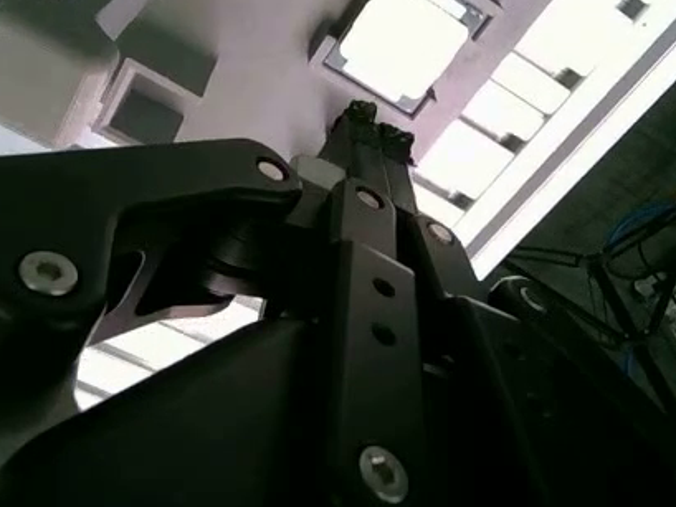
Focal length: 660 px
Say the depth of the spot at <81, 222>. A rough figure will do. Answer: I'd estimate 8 cm.
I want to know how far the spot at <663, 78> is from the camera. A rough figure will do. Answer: Around 30 cm.
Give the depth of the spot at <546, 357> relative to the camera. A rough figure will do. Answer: It's roughly 10 cm from the lens.
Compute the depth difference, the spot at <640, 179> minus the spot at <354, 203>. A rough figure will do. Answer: 119 cm more distance.
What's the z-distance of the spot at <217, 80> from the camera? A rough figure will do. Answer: The spot at <217, 80> sits about 29 cm away.
